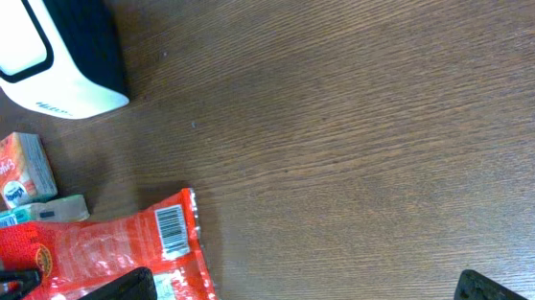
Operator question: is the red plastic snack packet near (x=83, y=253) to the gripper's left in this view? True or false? true
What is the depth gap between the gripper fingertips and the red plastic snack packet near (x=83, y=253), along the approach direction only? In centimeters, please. 14.8 cm
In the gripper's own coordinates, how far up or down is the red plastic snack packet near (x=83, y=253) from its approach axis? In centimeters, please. down by 11.1 cm
